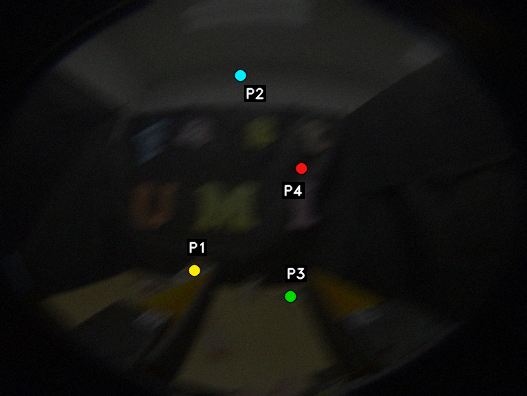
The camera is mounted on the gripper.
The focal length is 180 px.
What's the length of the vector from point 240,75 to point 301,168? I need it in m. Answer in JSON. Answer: {"estimate_m": 1.390}
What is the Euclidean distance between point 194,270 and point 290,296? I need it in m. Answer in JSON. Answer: {"estimate_m": 0.436}
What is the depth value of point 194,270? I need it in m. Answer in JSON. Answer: {"estimate_m": 0.655}
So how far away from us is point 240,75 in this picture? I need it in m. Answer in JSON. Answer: {"estimate_m": 1.466}
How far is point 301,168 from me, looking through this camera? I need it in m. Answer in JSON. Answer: {"estimate_m": 1.111}
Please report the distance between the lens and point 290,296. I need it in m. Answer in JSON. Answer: {"estimate_m": 0.679}
